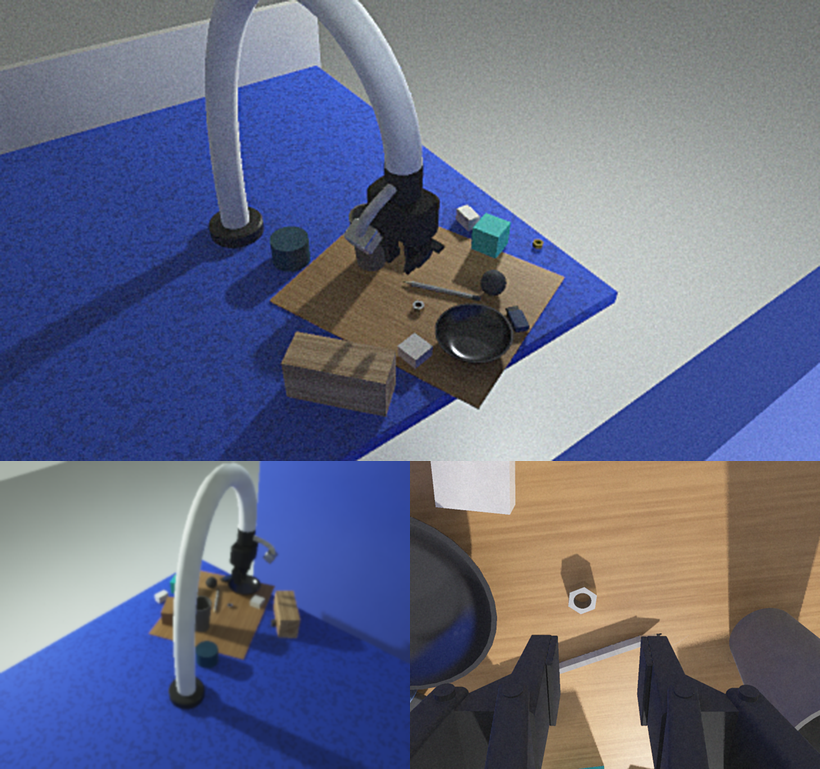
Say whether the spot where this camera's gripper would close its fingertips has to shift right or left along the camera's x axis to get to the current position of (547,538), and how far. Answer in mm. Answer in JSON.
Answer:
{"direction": "left", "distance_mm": 33}

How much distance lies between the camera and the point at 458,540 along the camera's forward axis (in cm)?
20.9

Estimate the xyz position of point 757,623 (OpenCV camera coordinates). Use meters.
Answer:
(0.090, 0.005, 0.238)

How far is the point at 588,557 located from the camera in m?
0.22

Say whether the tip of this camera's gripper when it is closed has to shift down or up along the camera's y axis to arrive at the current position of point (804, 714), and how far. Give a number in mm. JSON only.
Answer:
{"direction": "down", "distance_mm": 29}

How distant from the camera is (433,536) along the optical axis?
0.19m

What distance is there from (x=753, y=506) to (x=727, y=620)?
0.248ft

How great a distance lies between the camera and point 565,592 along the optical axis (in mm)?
231

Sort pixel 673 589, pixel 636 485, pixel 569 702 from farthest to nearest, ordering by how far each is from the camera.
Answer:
1. pixel 569 702
2. pixel 673 589
3. pixel 636 485

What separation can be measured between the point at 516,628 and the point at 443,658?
0.154 ft

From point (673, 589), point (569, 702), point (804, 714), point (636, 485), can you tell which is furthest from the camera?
point (569, 702)

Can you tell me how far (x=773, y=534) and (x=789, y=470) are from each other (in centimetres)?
3.6

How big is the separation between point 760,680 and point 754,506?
0.320ft

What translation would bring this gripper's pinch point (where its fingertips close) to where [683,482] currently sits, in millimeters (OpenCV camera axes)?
(42, -87, 85)

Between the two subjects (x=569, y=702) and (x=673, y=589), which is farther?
(x=569, y=702)

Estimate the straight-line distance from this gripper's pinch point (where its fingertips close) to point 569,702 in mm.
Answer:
169

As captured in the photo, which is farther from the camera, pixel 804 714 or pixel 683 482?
pixel 683 482

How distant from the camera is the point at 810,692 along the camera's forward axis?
0.577 ft

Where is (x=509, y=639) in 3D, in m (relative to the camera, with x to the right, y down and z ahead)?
(-0.068, 0.016, 0.246)

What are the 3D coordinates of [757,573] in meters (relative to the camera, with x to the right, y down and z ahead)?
(0.089, -0.026, 0.236)

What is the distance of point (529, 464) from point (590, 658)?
0.404 feet

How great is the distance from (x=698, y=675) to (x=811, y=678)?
0.328 ft

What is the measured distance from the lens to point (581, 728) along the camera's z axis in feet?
0.96

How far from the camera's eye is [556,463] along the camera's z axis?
7.59 inches

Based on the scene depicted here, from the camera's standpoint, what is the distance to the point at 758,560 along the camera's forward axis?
231 millimetres

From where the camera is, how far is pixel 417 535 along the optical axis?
19.7cm
